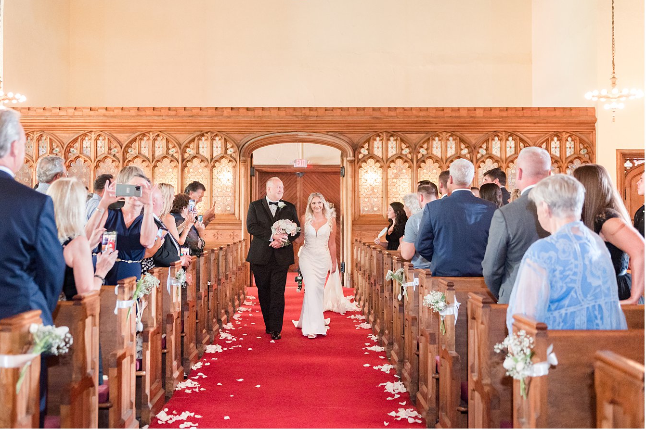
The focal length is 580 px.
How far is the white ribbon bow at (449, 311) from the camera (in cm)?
357.2
